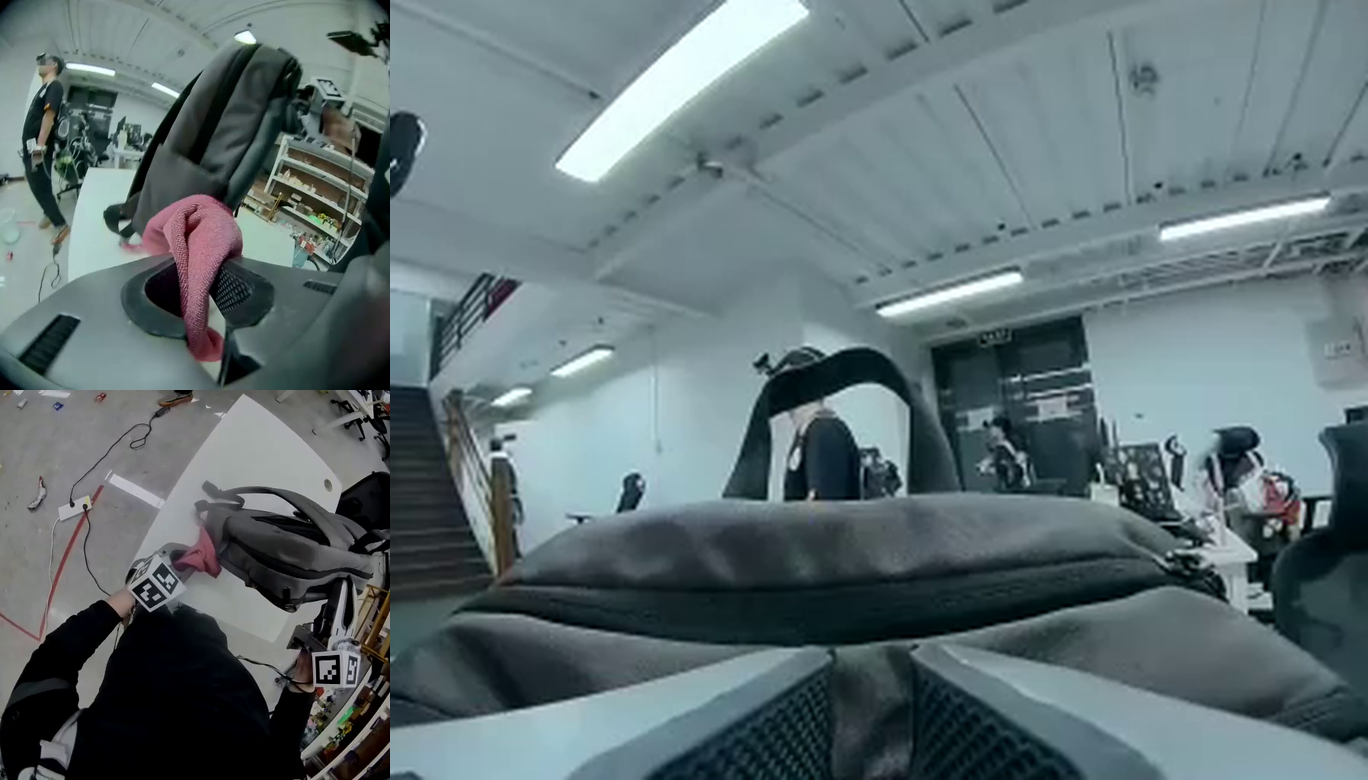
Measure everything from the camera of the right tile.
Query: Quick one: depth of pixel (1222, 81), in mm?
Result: 1877 mm.
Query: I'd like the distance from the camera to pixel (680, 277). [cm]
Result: 361.7 cm.
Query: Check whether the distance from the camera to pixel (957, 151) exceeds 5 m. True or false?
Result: False.
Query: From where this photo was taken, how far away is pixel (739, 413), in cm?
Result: 375.1 cm.
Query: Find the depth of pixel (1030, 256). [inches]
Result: 139.8 in.
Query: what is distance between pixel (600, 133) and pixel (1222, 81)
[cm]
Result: 291.5 cm.
